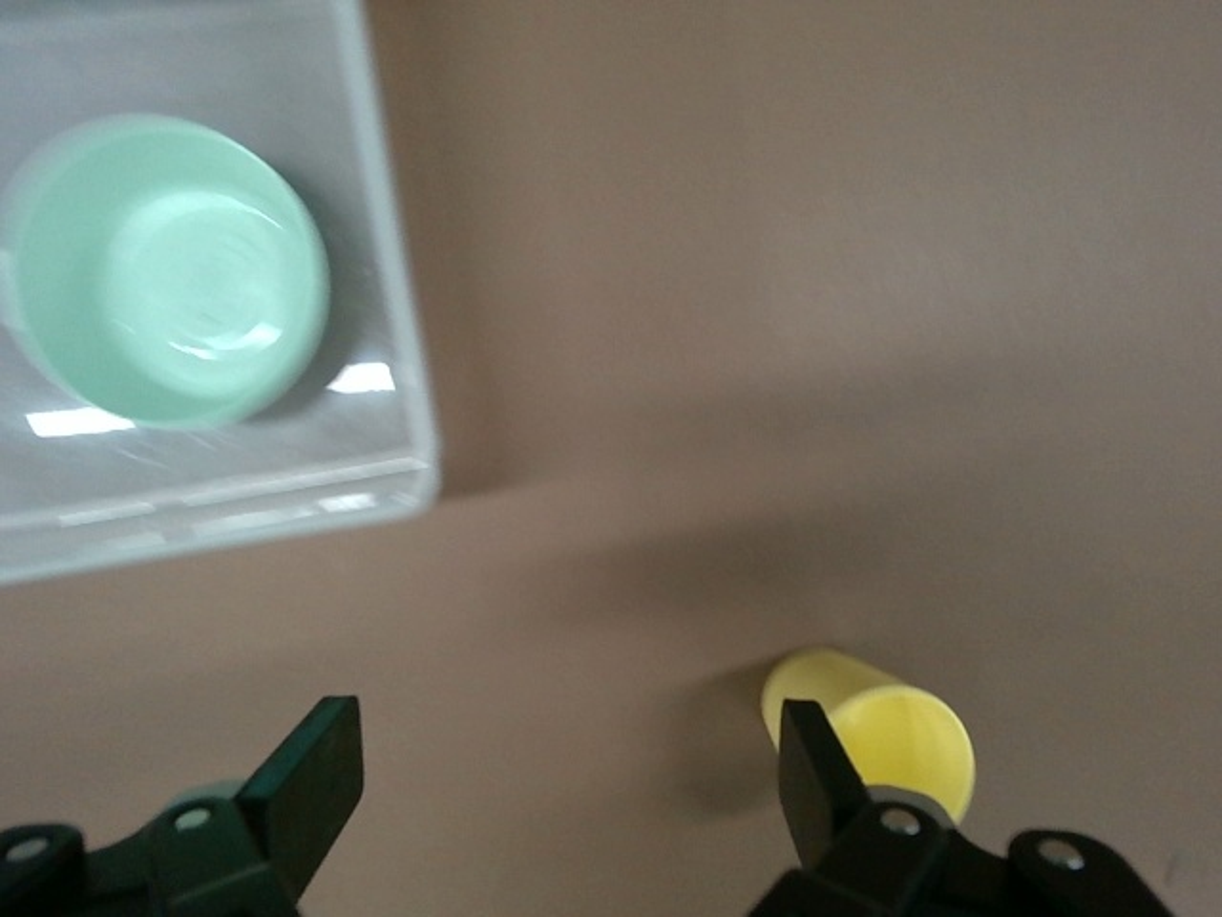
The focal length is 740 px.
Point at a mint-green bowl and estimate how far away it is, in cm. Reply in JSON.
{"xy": [168, 272], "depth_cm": 33.3}
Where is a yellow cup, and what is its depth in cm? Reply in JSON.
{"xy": [877, 736], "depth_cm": 35.6}
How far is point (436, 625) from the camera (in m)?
0.361
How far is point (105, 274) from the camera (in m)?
0.329
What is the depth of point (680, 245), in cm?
35.9
